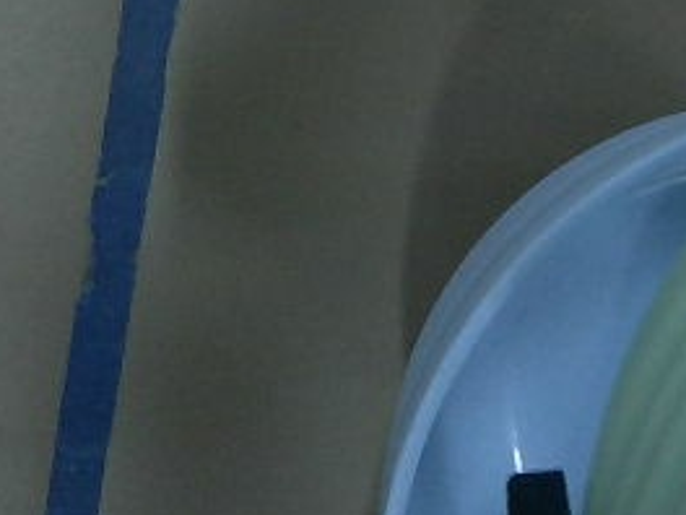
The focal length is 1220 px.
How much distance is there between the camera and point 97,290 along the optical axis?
261 mm

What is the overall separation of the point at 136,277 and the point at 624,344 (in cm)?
10.3

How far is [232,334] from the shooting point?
267 mm

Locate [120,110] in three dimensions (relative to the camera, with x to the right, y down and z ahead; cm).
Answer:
(-4.4, -3.0, 24.9)

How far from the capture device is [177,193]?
0.256 meters

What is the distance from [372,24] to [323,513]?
0.364 ft

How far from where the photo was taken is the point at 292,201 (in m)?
0.259

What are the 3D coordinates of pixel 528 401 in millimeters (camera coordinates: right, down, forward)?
(40, 31, 261)

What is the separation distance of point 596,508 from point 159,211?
141mm

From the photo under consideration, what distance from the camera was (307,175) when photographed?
25.7 cm

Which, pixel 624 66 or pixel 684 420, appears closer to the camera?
pixel 684 420

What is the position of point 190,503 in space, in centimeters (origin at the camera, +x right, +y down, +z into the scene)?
(-3.2, 5.3, 27.9)

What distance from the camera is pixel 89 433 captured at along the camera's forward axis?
0.891 ft

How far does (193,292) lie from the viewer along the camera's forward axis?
0.263m

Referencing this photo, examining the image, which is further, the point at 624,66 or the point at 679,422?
the point at 624,66

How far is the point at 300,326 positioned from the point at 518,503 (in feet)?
0.411

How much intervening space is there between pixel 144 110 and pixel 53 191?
0.024 meters

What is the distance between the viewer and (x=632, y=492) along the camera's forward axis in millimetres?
128

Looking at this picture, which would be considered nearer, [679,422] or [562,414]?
[679,422]

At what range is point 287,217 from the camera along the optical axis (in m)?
0.260
